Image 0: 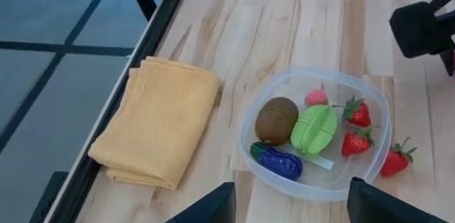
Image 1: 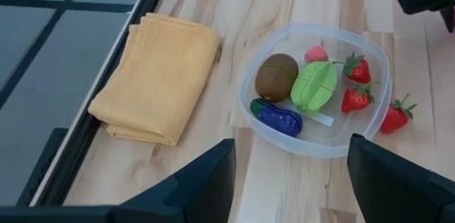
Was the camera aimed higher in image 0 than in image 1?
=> yes
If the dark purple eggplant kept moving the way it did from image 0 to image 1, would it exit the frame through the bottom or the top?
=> the top
